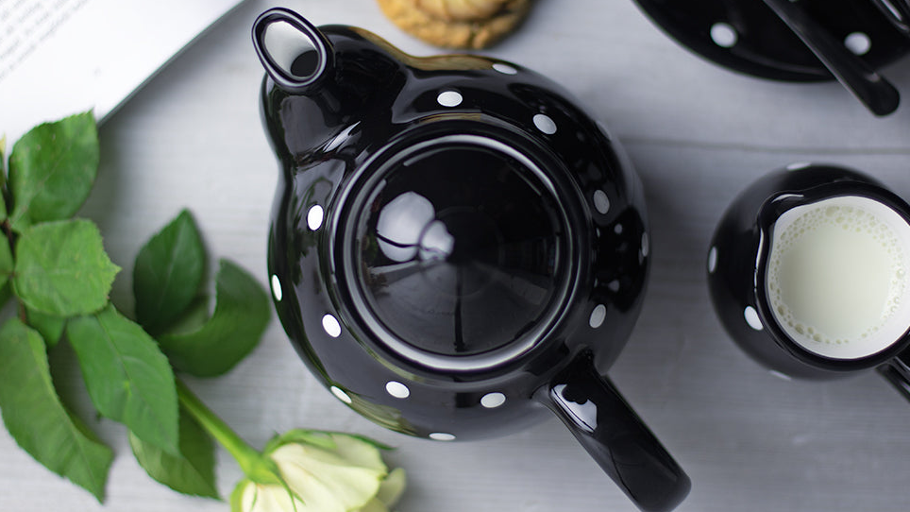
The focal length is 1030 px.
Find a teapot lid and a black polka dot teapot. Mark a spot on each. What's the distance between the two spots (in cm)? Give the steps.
Teapot lid: at (457, 251), depth ~ 29.3 cm
Black polka dot teapot: at (457, 244), depth ~ 29.3 cm
Gap in the image plane ~ 0.2 cm
Depth gap = 29.3 - 29.3 = 0.0 cm
Straight-line distance = sqrt(gap in the image plane**2 + depth gap**2) = sqrt(0.2**2 + 0.0**2) = 0.2 cm
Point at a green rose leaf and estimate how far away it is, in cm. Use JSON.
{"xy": [42, 409], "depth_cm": 40.7}
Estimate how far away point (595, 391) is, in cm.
32.0
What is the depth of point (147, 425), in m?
0.394
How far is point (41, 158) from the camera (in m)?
0.397
